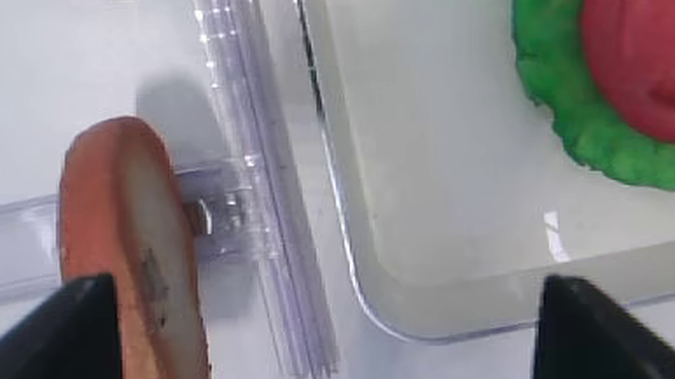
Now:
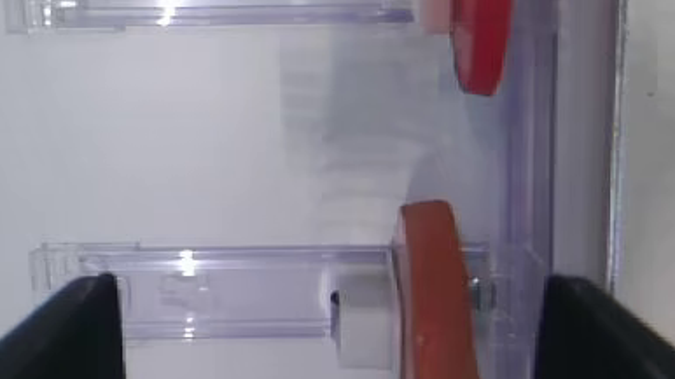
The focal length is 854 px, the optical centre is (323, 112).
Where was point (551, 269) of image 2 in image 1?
[293, 171]
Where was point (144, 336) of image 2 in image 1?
out of view
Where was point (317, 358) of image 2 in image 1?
hidden
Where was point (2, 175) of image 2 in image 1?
out of view
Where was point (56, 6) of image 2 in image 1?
out of view
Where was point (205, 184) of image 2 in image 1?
out of view
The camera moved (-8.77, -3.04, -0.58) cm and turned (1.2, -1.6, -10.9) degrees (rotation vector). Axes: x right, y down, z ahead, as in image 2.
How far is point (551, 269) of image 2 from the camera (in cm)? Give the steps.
In image 1: (293, 171)
Lens distortion: small
Corrected for the turn = (293, 171) rotated by (-1.2, 1.6, 10.9) degrees = (304, 184)
Parallax in x = 304 - 551 = -247 px
Pixels from centre = 304 - 323 = -19 px
Depth = (focal length × move right - pixels from centre × move ahead) / parallax = (854 × (-8.77) - (-19) × (-0.58)) / (-247) = (-7489.58 - 11.02) / (-247) = -7500.6 / (-247) = 30.4 cm
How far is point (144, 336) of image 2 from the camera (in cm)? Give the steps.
In image 1: out of view, so can't triangulate
Depth ≈ 31.4 cm
